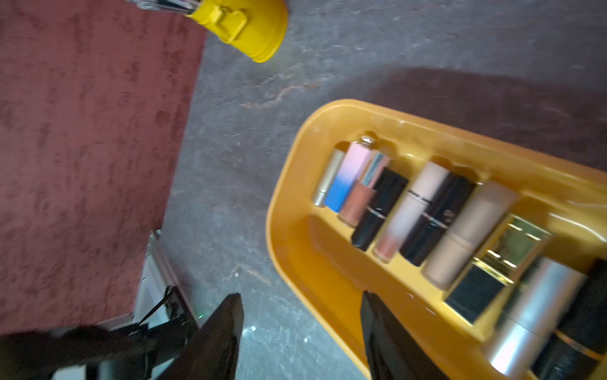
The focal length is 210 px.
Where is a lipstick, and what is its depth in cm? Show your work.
Pixel: (390, 185)
Opposite edges: (357, 247), (396, 173)
Apparent size = sqrt((396 - 357)^2 + (247 - 173)^2) = 84 px
Actual size ≈ 7.4 cm
Distance from the camera = focal length * actual size / apparent size = 210 * 7.4 / 84 = 18.5 cm
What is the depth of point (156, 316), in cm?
53.3
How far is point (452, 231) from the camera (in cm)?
16.4
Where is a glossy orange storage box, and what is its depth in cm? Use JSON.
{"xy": [325, 269], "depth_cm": 23.4}
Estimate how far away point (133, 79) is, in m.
0.481
